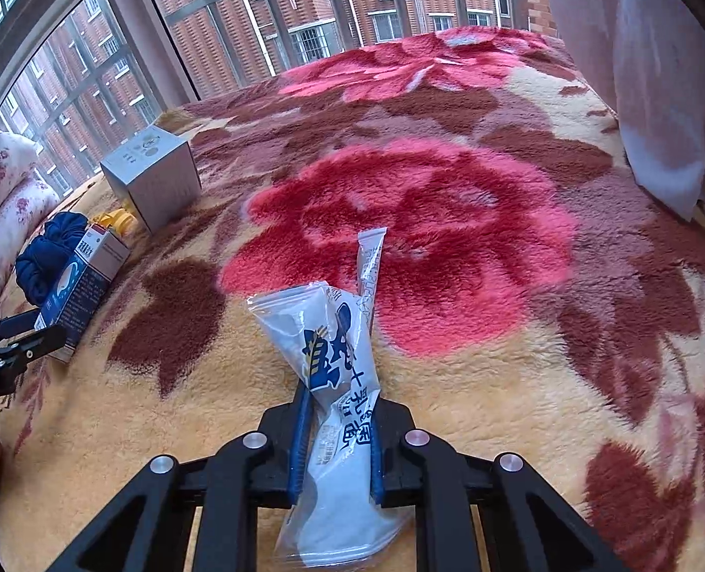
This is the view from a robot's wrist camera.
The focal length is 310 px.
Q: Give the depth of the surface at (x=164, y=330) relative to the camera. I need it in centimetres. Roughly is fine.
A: 16 cm
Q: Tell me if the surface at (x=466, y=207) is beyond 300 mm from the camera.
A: No
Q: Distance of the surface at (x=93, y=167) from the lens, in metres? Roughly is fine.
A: 0.58 m
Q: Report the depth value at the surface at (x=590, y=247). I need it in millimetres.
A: 130 mm
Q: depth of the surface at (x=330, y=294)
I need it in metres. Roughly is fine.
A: 0.11 m
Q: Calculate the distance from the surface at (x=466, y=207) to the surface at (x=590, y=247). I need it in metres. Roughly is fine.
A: 0.08 m
